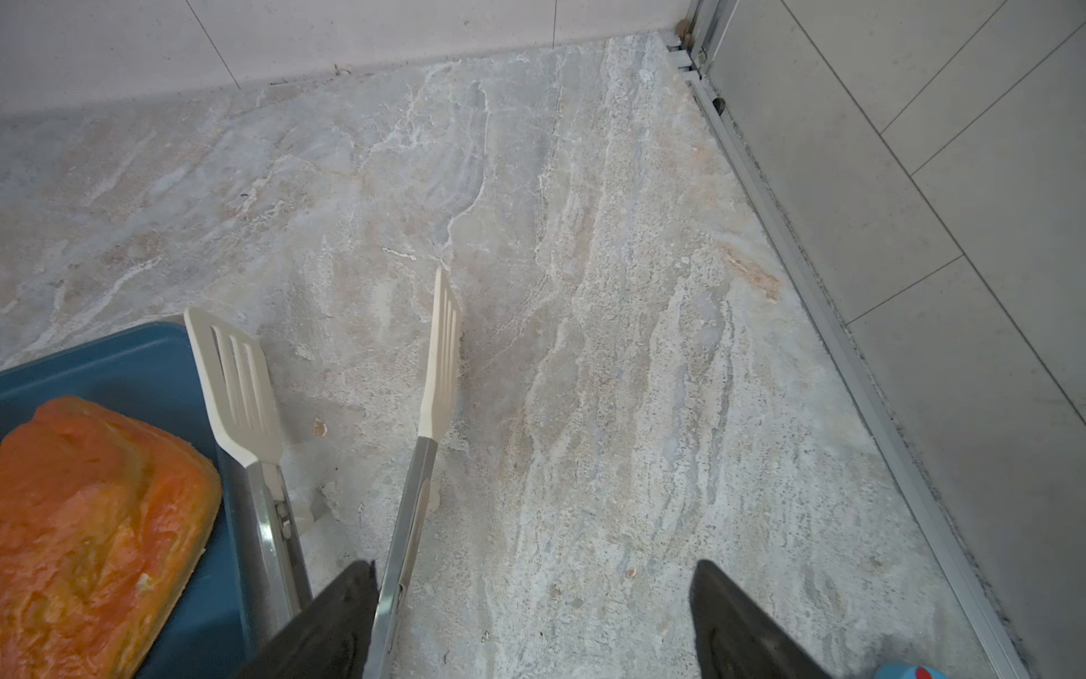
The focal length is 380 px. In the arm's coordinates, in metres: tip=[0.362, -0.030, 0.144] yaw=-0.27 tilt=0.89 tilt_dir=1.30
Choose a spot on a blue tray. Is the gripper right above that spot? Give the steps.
Blue tray: at (133, 371)
Where the gripper would land: (519, 565)
Error right in the picture ≈ -0.247 m
Error up in the picture ≈ 0.107 m
Picture right, in the arm's axes = (cos(yaw), sin(yaw)) = (cos(-0.27), sin(-0.27)) = (0.964, -0.267)
Picture up, in the arm's axes = (-sin(yaw), cos(yaw)) = (0.267, 0.964)
Move = error right * picture right + error up * picture up = -0.247 * (0.964, -0.267) + 0.107 * (0.267, 0.964) = (-0.210, 0.169) m
Goal = tip + move = (0.362, -0.030) + (-0.210, 0.169) = (0.152, 0.139) m
Distance to move = sqrt((-0.210)^2 + 0.169^2) = 0.270 m
Lined up (within 0.02 m)? 0.270 >= 0.02, so no
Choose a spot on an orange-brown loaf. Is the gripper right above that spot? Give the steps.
Orange-brown loaf: at (111, 493)
Where the gripper would land: (519, 565)
Error right in the picture ≈ -0.191 m
Error up in the picture ≈ 0.032 m
Picture right, in the arm's axes = (cos(yaw), sin(yaw)) = (cos(-0.27), sin(-0.27)) = (0.964, -0.267)
Picture up, in the arm's axes = (-sin(yaw), cos(yaw)) = (0.267, 0.964)
Move = error right * picture right + error up * picture up = -0.191 * (0.964, -0.267) + 0.032 * (0.267, 0.964) = (-0.176, 0.082) m
Goal = tip + move = (0.362, -0.030) + (-0.176, 0.082) = (0.186, 0.052) m
Distance to move = sqrt((-0.176)^2 + 0.082^2) = 0.194 m
Lined up (within 0.02 m)? 0.194 >= 0.02, so no
